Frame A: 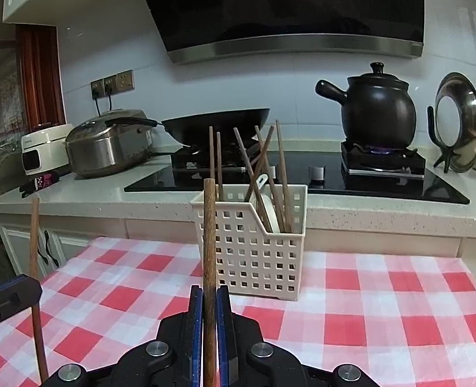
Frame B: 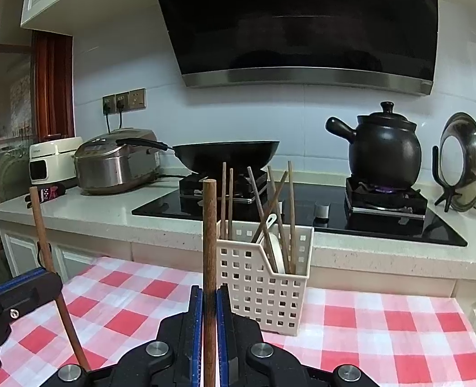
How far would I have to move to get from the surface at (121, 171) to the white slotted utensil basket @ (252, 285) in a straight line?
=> About 68.5 centimetres.
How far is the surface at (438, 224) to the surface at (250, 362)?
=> roughly 69.9 centimetres
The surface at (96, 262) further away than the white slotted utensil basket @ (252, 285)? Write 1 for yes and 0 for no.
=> 1
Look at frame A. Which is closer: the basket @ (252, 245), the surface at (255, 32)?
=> The basket @ (252, 245).
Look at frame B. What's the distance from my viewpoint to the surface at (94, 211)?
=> Maybe 68.9 centimetres.
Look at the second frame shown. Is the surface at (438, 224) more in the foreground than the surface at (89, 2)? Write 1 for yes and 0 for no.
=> 1
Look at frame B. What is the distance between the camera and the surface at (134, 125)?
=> It's roughly 119.5 centimetres from the lens.
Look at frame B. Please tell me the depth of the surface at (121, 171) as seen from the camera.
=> Depth: 87.8 centimetres.
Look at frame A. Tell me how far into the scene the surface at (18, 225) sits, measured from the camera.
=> Close to 77.3 centimetres.
